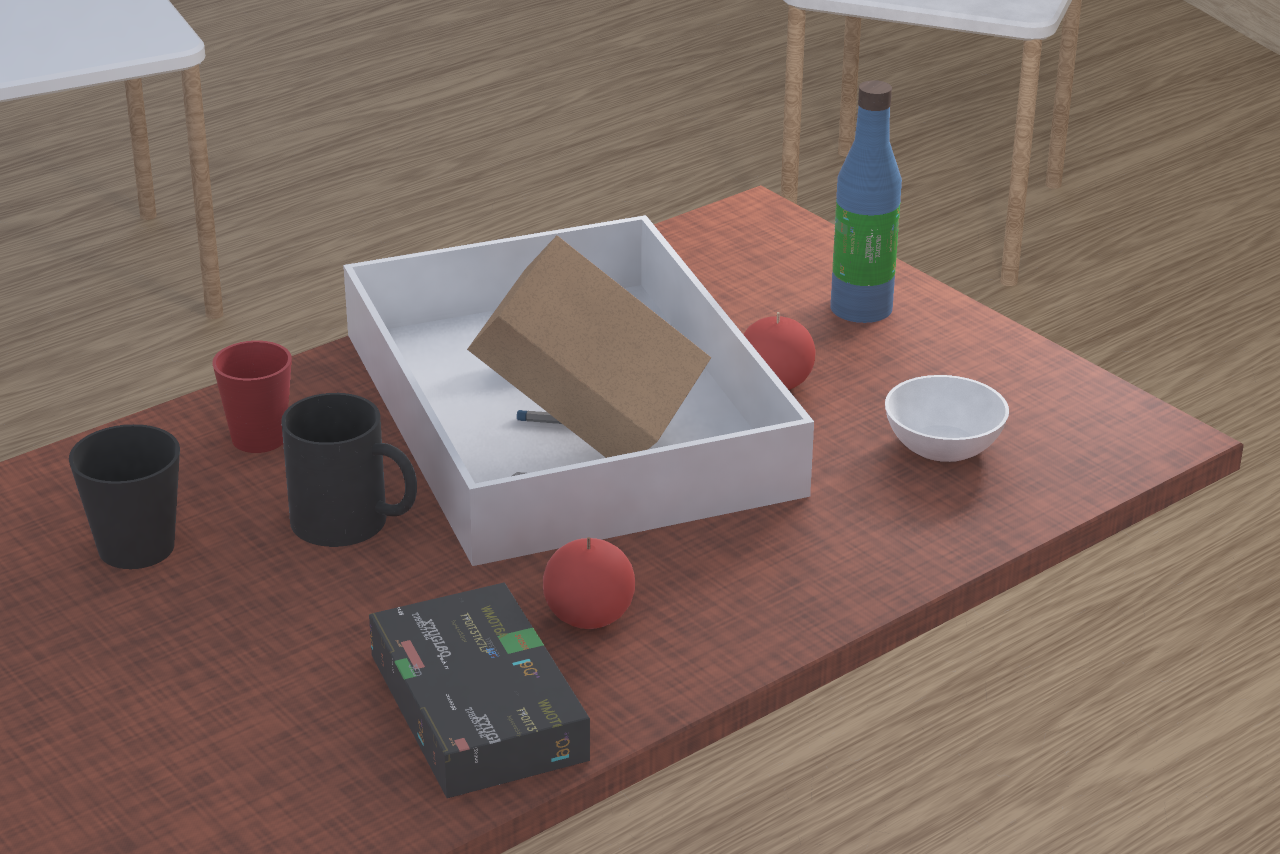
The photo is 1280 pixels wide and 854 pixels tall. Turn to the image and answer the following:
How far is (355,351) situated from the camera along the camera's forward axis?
7.373 ft

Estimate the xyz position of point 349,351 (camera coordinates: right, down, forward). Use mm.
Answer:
(-271, -71, 2247)

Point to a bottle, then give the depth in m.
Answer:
(867,214), 2.238 m

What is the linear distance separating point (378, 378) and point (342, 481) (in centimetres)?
24.7

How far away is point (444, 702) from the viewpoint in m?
1.741

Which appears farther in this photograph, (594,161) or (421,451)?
(594,161)

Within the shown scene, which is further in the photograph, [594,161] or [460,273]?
[594,161]

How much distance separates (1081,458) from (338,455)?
25.57 inches

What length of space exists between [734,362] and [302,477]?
41.9 cm

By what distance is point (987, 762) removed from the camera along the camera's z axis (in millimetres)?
2922

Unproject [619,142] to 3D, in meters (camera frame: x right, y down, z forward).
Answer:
(-0.037, -0.520, 4.393)

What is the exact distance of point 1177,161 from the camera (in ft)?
14.243

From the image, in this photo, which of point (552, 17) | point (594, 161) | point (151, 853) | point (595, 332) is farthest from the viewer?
point (552, 17)

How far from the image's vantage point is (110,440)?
6.433 ft

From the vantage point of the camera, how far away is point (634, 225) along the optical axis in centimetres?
231.6

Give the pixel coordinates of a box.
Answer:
(589, 352)

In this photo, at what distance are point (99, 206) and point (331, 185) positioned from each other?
0.401 metres

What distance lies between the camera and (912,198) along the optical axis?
4209 mm

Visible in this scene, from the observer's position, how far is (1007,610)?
3.185 meters
